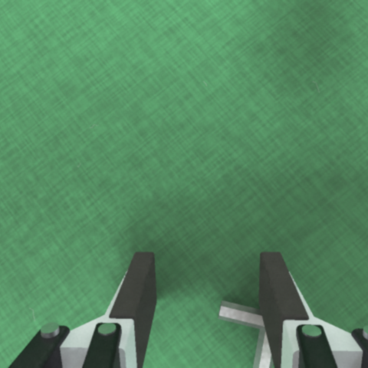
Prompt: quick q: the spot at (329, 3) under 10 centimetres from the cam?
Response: No.

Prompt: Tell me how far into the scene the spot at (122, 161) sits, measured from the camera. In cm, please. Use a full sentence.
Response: The estimated depth of the spot at (122, 161) from the camera is 16.4 centimetres.

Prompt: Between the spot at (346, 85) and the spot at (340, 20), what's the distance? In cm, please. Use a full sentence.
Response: The segment joining the spot at (346, 85) and the spot at (340, 20) has a length of 3.1 centimetres.

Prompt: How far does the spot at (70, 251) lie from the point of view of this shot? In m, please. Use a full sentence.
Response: Seen from the camera, the spot at (70, 251) lies at a depth of 0.158 metres.

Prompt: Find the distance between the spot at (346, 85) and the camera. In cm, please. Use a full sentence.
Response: The z-distance from the camera to the spot at (346, 85) is 16.2 centimetres.

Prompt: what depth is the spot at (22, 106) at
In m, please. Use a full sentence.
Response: From the lens, the spot at (22, 106) is about 0.172 metres away.

